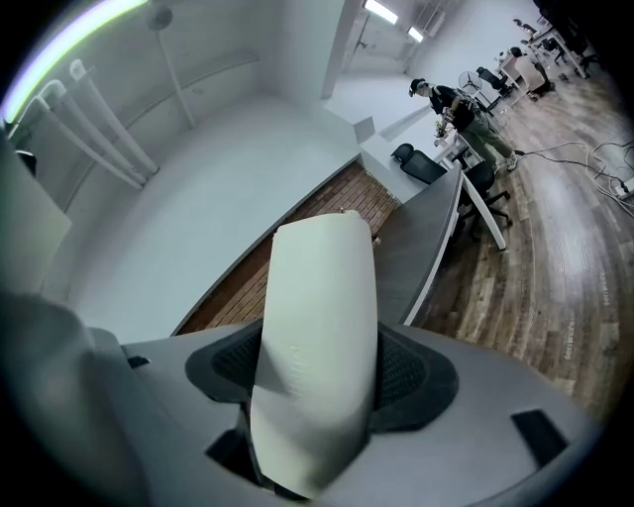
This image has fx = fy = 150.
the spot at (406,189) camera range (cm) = 134.2
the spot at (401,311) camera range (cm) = 37.2
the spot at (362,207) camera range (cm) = 136.7
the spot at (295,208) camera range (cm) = 115.1
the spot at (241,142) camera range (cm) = 115.9
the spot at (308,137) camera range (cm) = 130.3
